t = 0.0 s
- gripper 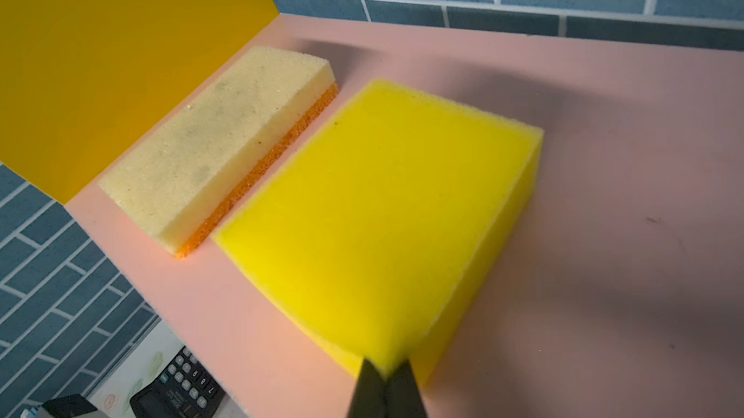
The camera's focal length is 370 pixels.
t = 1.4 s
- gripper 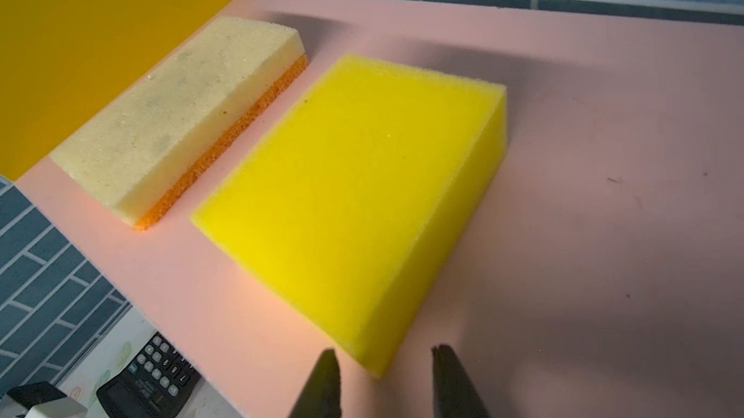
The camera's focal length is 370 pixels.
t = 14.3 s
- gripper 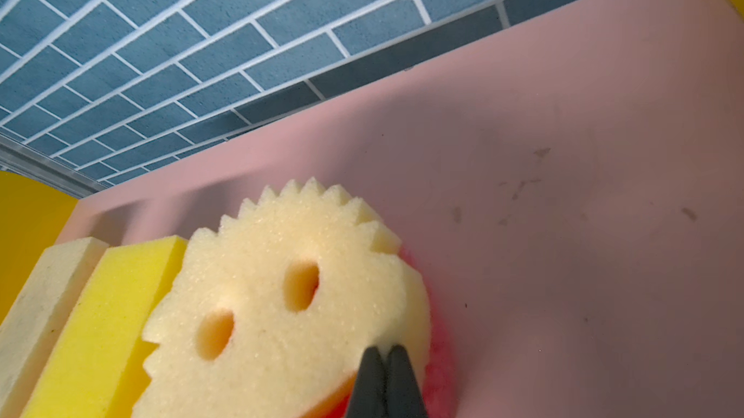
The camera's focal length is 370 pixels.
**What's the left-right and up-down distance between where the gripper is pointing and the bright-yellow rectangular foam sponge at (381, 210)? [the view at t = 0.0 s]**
0.001 m right, 0.026 m up

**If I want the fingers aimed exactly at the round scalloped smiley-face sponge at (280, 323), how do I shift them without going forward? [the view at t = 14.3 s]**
0.026 m left, 0.004 m up

